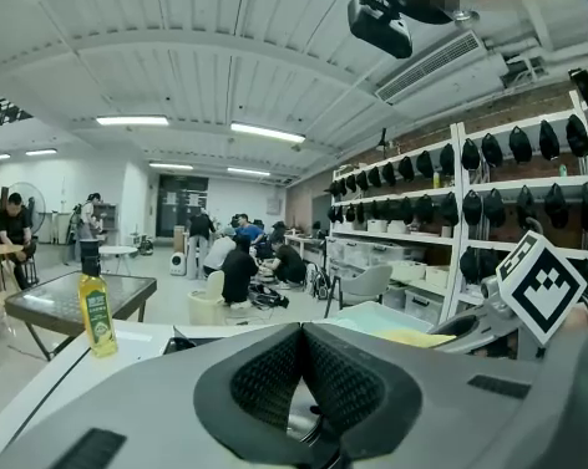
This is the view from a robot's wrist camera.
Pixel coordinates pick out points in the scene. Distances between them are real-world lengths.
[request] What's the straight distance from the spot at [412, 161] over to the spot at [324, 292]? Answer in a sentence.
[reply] Taking depth into account, the spot at [412, 161] and the spot at [324, 292] are 2.065 metres apart.
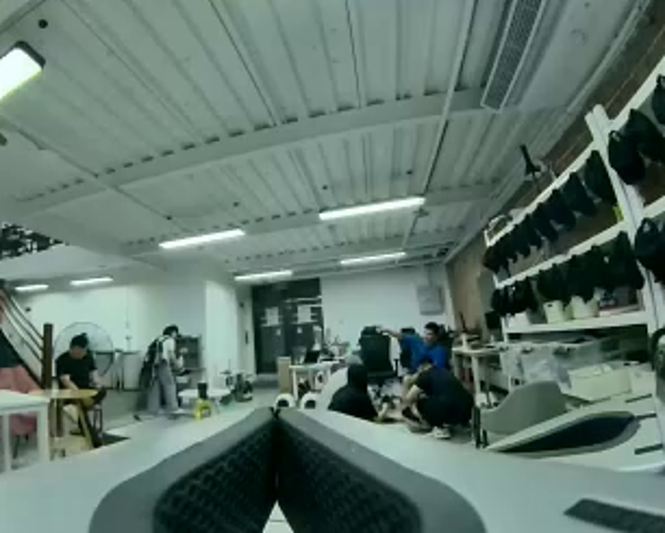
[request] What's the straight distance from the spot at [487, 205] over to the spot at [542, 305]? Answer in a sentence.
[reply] Taking depth into account, the spot at [487, 205] and the spot at [542, 305] are 2.465 metres apart.
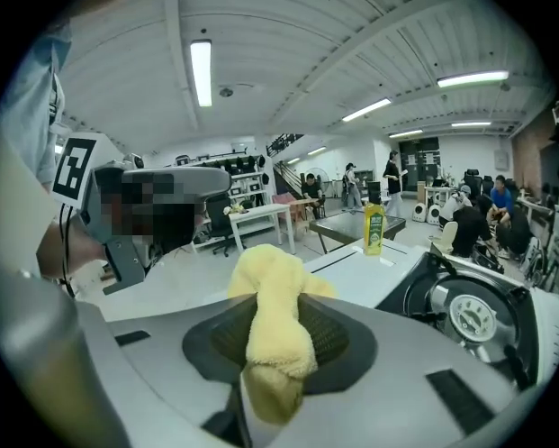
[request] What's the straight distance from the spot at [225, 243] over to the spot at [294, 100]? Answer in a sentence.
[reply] Taking depth into account, the spot at [225, 243] and the spot at [294, 100] are 3.253 metres apart.
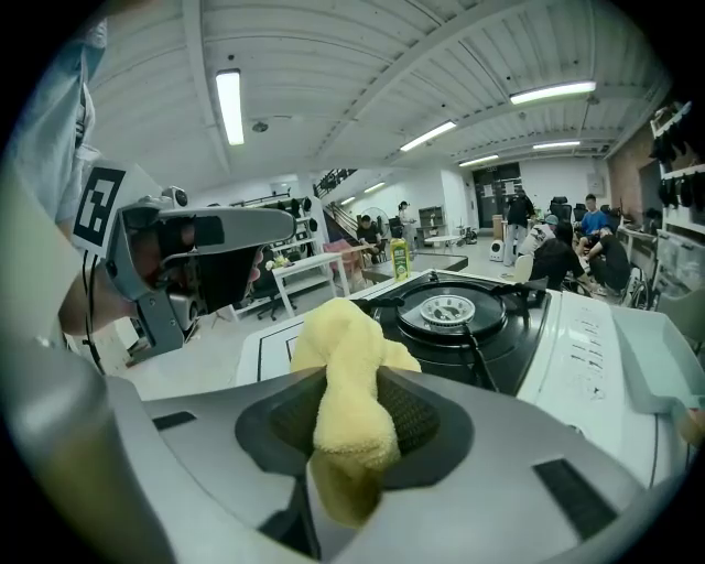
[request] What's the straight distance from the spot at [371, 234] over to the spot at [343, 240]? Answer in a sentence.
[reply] Taking depth into account, the spot at [371, 234] and the spot at [343, 240] are 0.912 metres apart.
